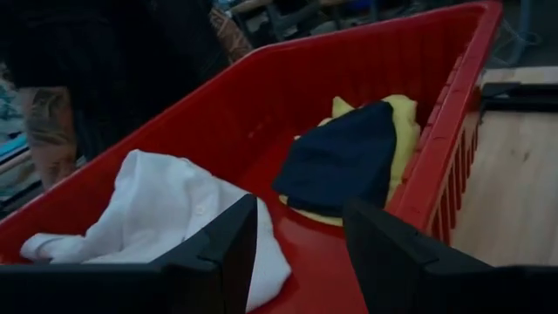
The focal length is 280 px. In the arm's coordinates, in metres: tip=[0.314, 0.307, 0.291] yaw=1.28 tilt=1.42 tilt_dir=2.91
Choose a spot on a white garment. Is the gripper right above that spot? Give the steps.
White garment: pixel (169, 197)
Where the gripper would land: below the image
Gap right in the image ≈ -0.198 m
Gap up in the image ≈ 0.207 m
Image right, in the arm's axes = (cos(yaw), sin(yaw)) = (cos(1.28), sin(1.28)) = (0.287, 0.958)
Image up, in the arm's axes = (-sin(yaw), cos(yaw)) = (-0.958, 0.287)
Move = gap right · image right + gap up · image up = -0.198 · (0.287, 0.958) + 0.207 · (-0.958, 0.287) = (-0.255, -0.130) m
Target = tip + move = (0.314, 0.307) + (-0.255, -0.130) = (0.059, 0.177) m
Distance to move = √((-0.255)² + (-0.130)²) = 0.286 m
Lined up (within 0.02 m)? 0.286 ≥ 0.02, so no
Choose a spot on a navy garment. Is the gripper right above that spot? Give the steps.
Navy garment: pixel (336, 170)
Where the gripper would land: below the image
Gap right in the image ≈ 0.015 m
Gap up in the image ≈ 0.280 m
Image right, in the arm's axes = (cos(yaw), sin(yaw)) = (cos(1.28), sin(1.28)) = (0.287, 0.958)
Image up, in the arm's axes = (-sin(yaw), cos(yaw)) = (-0.958, 0.287)
Move = gap right · image right + gap up · image up = 0.015 · (0.287, 0.958) + 0.280 · (-0.958, 0.287) = (-0.264, 0.095) m
Target = tip + move = (0.314, 0.307) + (-0.264, 0.095) = (0.050, 0.402) m
Distance to move = √((-0.264)² + 0.095²) = 0.281 m
Lined up (within 0.02 m)? 0.281 ≥ 0.02, so no
